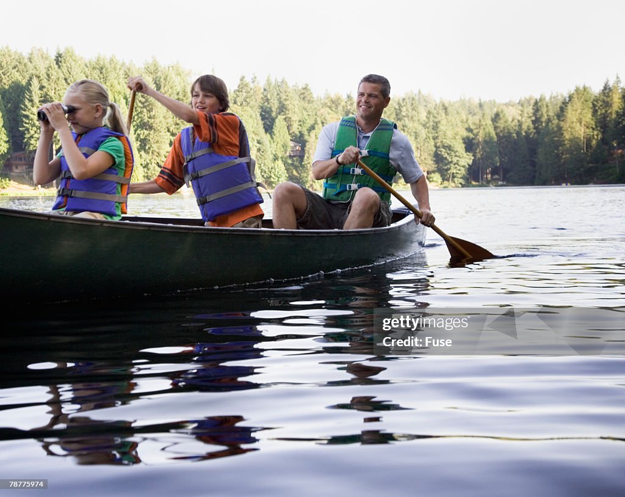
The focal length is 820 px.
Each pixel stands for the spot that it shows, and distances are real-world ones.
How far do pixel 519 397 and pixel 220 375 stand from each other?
0.97 m

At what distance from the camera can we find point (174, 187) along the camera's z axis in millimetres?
5602

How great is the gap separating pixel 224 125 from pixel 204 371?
8.21 feet

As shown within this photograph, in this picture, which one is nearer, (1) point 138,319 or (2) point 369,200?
(1) point 138,319

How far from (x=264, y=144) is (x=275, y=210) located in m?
70.3

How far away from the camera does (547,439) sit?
78.3 inches

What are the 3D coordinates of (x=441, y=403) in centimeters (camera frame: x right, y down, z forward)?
(37, 45, 236)

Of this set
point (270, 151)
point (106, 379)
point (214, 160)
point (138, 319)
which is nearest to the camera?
point (106, 379)

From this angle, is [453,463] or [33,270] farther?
[33,270]

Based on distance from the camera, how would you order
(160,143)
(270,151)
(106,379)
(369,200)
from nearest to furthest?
1. (106,379)
2. (369,200)
3. (160,143)
4. (270,151)

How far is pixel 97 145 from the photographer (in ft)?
14.5

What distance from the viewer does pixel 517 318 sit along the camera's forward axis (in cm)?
400

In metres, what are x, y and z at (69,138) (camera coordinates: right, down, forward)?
(-1.23, -0.56, 4.14)

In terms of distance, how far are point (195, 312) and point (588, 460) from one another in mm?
2751

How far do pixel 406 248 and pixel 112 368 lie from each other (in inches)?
203

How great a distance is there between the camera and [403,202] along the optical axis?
22.6ft

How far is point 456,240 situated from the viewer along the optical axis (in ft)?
24.6

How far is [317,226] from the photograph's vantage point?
6.29 metres

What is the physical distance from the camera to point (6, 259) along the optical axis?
4004 millimetres

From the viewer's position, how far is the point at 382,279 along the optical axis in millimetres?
5984

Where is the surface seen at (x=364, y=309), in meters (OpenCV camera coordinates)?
(0.28, 0.33, 4.41)

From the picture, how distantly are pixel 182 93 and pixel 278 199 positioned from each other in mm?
63430

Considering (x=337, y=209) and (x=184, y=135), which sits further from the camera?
(x=337, y=209)
